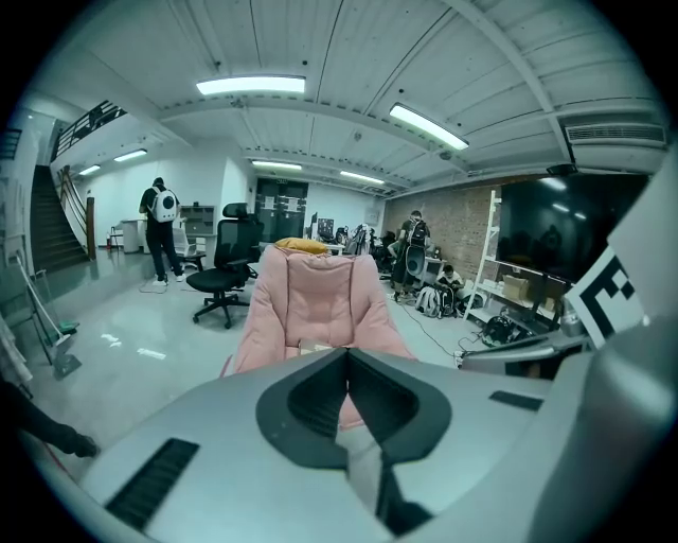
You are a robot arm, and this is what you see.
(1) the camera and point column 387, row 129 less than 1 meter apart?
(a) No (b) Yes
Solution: (a)
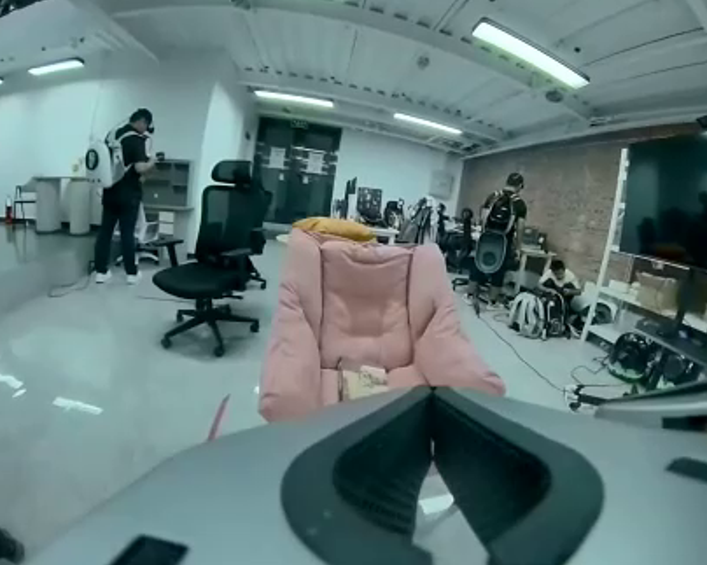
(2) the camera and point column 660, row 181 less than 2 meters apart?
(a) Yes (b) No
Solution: (a)
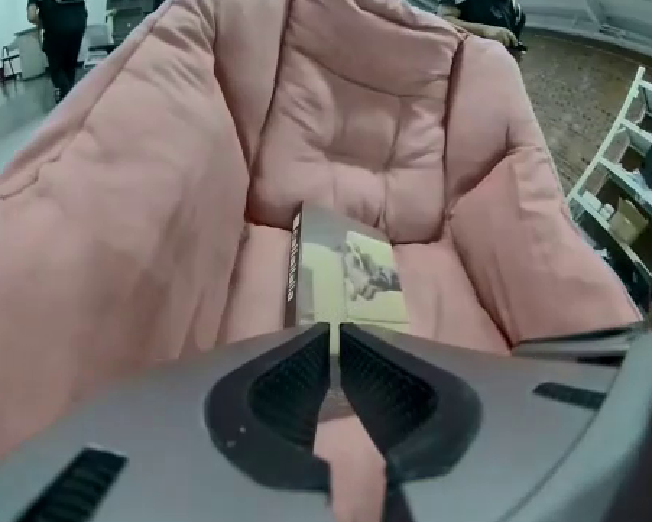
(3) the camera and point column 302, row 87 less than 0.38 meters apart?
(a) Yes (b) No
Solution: (a)
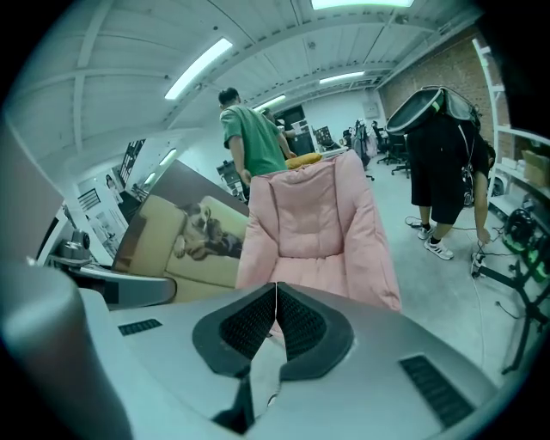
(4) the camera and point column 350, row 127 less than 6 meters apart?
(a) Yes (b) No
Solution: (a)
